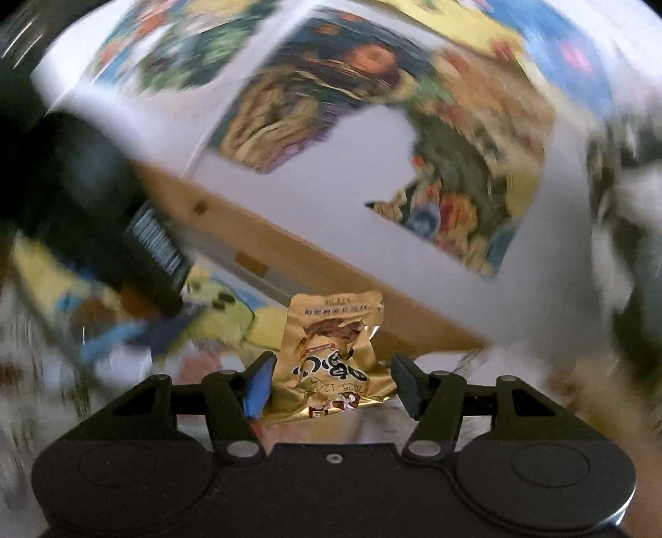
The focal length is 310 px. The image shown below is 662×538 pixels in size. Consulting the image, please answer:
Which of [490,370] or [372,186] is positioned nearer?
[490,370]

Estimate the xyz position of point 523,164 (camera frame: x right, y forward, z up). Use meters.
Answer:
(0.325, 0.432, 0.207)

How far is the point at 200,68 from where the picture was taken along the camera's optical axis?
44.7cm

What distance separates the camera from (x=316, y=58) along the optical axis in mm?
436

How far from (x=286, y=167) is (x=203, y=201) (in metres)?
0.141

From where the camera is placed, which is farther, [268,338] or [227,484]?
[268,338]

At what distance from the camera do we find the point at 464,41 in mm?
405

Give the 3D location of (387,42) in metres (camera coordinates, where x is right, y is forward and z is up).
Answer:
(0.096, 0.425, 0.436)

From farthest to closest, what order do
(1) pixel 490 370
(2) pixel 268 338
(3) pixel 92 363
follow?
1. (2) pixel 268 338
2. (1) pixel 490 370
3. (3) pixel 92 363

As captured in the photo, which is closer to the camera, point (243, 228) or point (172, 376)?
point (172, 376)

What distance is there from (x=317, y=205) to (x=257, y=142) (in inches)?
5.93

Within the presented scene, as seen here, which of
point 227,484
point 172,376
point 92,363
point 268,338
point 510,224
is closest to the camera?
point 227,484

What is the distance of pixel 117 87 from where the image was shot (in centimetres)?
45.9

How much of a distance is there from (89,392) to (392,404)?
0.268 metres

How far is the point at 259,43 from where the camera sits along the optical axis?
1.431ft

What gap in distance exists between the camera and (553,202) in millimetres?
434

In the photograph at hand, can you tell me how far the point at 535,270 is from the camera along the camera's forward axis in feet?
1.479

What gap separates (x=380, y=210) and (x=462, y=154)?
16.8 cm

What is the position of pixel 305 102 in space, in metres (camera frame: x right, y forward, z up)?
(-0.048, 0.447, 0.301)

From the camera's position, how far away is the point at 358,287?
40.6 centimetres

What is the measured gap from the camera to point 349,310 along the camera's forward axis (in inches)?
6.60

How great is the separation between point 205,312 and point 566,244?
58.2 centimetres

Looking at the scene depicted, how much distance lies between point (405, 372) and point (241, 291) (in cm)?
31.3
